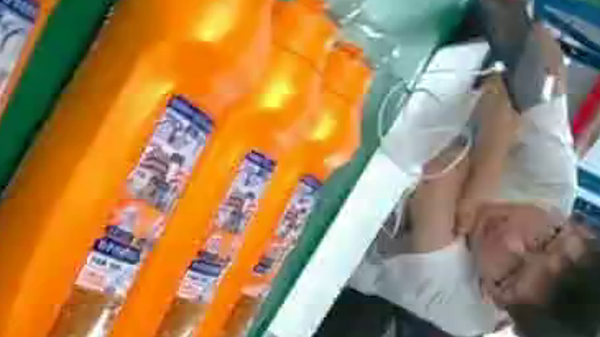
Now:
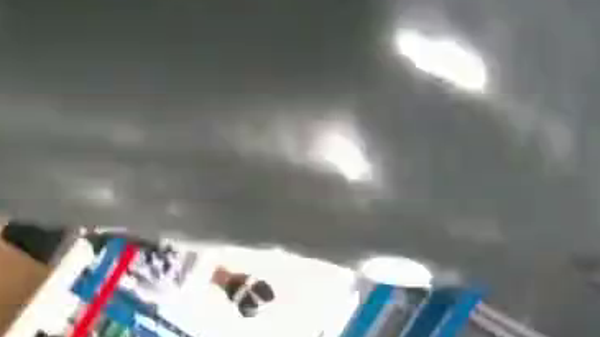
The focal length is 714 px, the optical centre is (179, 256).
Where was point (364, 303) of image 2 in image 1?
out of view
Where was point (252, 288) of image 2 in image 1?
out of view
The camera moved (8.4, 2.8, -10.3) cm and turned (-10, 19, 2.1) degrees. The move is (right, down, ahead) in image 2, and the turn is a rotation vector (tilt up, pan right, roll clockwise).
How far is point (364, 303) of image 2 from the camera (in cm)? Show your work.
Match in image 1: out of view, so can't triangulate
Depth by eye ≈ 542.1 cm
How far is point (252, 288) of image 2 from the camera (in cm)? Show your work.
Match in image 1: out of view, so can't triangulate
Depth by eye ≈ 284.5 cm
